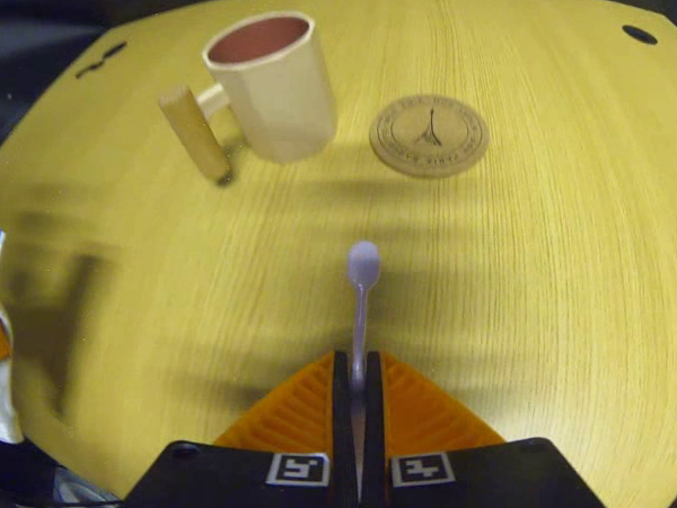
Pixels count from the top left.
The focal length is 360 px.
To get to the cup, must the round brown coaster at (x=428, y=132) move right or left in the picture?
A. right B. left
B.
Is the round brown coaster at (x=428, y=132) under 4.6 cm wide?
A. No B. Yes
A.
